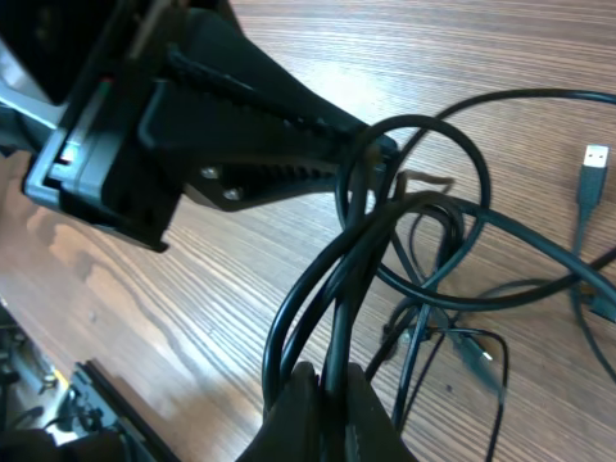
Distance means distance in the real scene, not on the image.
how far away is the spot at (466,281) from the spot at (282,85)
23.5 centimetres.
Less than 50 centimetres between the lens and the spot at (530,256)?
Yes.
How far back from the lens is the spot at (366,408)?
6.9 centimetres.
